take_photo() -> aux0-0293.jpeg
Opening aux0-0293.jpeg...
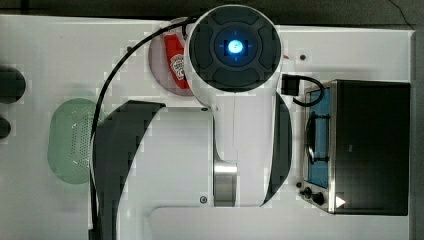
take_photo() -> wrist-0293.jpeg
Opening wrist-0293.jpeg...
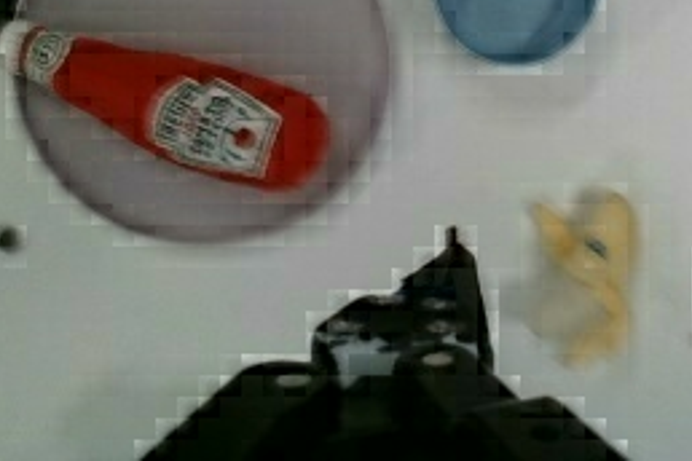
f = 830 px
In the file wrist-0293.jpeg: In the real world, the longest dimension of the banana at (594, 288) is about 120 mm.
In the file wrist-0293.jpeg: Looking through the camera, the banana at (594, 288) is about 569 mm away.
